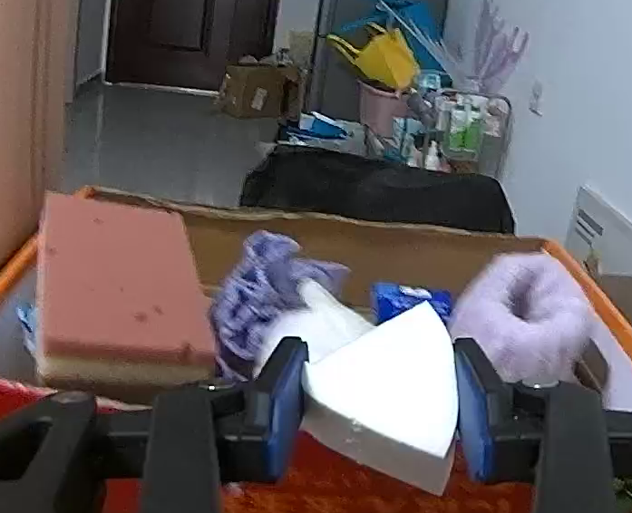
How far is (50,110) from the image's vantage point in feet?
1.517

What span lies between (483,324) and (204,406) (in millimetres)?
208

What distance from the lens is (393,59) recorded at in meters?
2.470

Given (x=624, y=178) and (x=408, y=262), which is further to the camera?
(x=624, y=178)

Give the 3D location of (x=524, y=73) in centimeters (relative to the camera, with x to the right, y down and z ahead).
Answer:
(60.9, -53.2, 187.4)

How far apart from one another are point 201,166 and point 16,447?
316.6cm

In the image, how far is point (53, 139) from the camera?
483 mm

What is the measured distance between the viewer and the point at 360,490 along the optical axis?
260 mm

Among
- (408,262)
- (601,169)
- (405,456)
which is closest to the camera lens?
(405,456)

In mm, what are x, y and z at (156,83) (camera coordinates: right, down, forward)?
(-1135, -1186, 4568)

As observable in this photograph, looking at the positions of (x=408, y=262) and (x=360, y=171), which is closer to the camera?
(x=408, y=262)

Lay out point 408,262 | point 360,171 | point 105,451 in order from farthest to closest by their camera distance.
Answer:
1. point 360,171
2. point 408,262
3. point 105,451

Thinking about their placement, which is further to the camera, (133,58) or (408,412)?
(133,58)

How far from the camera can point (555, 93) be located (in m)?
1.657

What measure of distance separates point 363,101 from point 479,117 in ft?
3.188

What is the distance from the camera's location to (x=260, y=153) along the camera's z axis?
3.505 m

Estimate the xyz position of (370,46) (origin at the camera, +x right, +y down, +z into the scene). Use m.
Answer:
(0.204, -0.811, 2.538)

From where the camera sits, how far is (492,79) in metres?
2.131

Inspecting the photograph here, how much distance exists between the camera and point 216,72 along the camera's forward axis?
458.1 cm

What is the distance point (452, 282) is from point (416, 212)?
74.4cm

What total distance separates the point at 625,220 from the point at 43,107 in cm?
114.5

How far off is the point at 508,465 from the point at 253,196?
1.123 m

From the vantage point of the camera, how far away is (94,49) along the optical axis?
4.210 m
